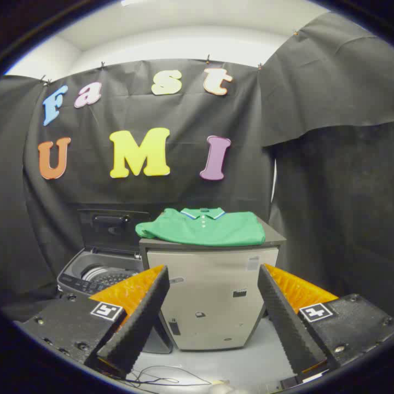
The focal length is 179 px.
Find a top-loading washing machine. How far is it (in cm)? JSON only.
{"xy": [95, 274], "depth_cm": 55.9}
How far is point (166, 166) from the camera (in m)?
0.961
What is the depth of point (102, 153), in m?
0.861
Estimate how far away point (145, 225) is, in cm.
47.3
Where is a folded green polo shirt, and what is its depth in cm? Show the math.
Location: (204, 228)
Opposite edges: (135, 227), (262, 227)
Span in pixels = 262 - 135 = 127 px
Real span ~ 36.7 cm
Depth = focal length * real span / span in pixels = 179 * 36.7 / 127 = 51.7 cm
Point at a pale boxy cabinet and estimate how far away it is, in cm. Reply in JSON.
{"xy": [212, 296], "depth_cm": 48.6}
